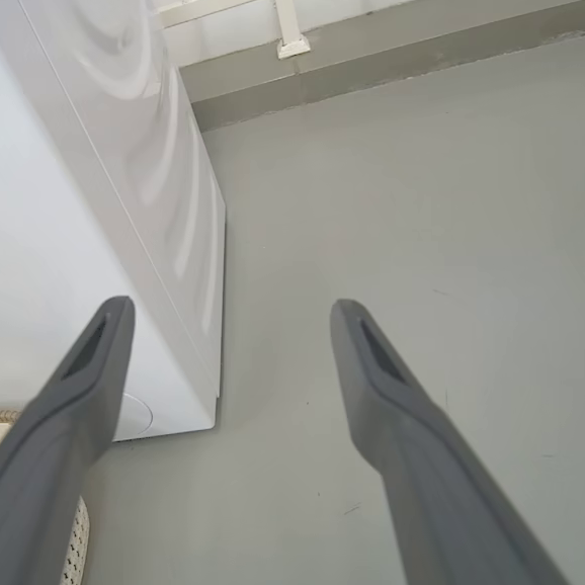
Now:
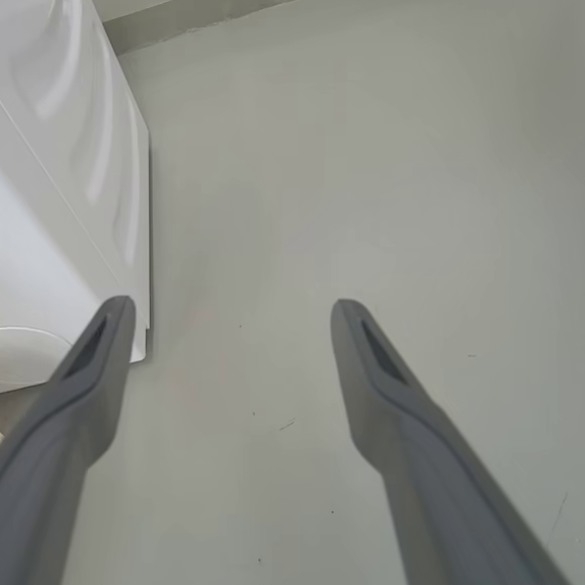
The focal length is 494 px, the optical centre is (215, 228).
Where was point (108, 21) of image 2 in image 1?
[196, 102]
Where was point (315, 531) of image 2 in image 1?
out of view
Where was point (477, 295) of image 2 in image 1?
[553, 395]
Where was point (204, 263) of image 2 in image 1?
[275, 339]
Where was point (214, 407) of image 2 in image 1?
[280, 485]
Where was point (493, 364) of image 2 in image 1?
[570, 471]
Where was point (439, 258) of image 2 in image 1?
[514, 354]
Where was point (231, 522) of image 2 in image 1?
out of view
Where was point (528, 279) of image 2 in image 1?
out of view
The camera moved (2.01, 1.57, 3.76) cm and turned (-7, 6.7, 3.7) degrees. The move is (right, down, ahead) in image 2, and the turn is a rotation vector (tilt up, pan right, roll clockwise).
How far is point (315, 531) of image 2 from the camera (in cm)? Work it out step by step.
Same point in image 1: out of view, so can't triangulate
Depth: about 36.8 cm
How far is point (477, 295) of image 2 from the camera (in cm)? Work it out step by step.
Same point in image 1: (553, 395)
Lens distortion: too large to triangulate
Depth: about 45.4 cm
